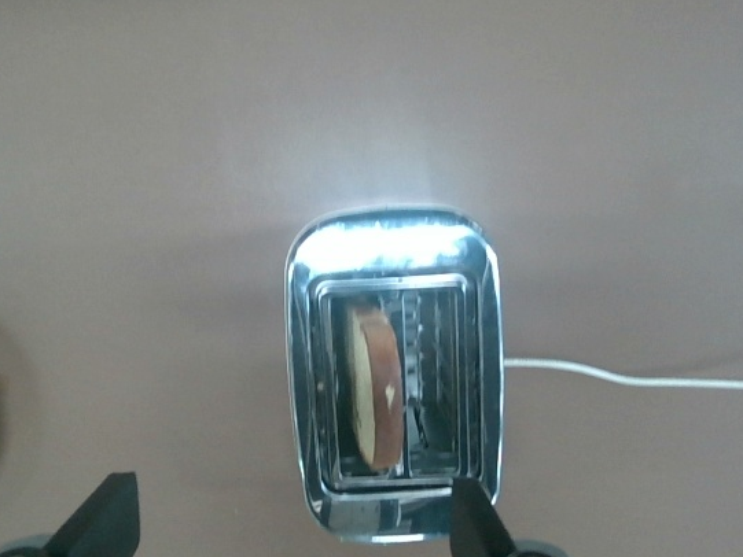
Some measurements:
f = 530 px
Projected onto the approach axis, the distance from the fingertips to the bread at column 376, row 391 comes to 0.163 m.
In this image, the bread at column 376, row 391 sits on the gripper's right.
